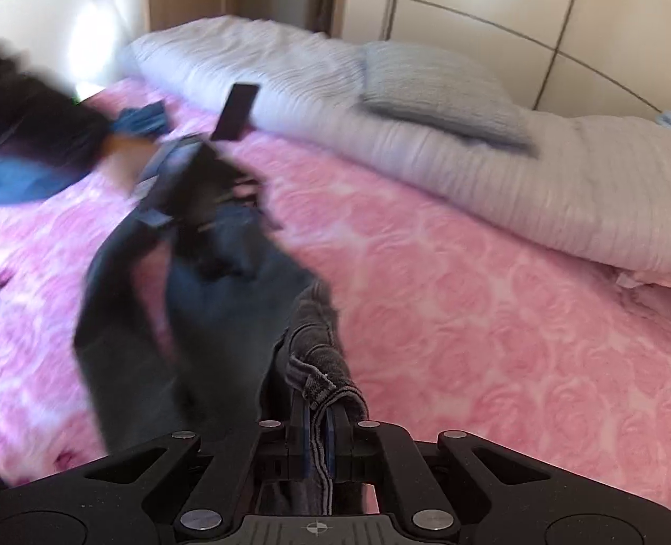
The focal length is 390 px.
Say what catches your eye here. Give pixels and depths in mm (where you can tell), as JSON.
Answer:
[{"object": "pink blanket", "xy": [503, 305], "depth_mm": 602}, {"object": "grey duvet", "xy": [423, 120], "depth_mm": 758}, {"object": "dark jeans", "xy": [312, 352]}]

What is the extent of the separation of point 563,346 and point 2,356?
2.756 ft

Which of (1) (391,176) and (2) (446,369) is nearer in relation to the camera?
(2) (446,369)

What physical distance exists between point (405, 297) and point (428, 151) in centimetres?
31.5

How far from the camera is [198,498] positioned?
0.058 m

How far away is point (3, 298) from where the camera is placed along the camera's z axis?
18.11 inches

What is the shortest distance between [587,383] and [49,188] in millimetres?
1013

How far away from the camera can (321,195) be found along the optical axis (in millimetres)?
724

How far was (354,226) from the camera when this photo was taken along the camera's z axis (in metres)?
0.676

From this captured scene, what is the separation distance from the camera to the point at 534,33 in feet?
4.845

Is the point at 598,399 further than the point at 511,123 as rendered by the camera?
No

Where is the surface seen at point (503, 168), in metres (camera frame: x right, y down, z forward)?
(0.318, -0.201, 0.694)

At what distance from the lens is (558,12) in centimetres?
134.6

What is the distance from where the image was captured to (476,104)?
75.5cm

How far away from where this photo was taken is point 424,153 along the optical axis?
73.2 cm

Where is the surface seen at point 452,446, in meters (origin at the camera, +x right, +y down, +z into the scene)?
(0.027, 0.038, 0.080)

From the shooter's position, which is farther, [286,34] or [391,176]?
[286,34]

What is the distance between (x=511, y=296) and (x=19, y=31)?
233.0 cm
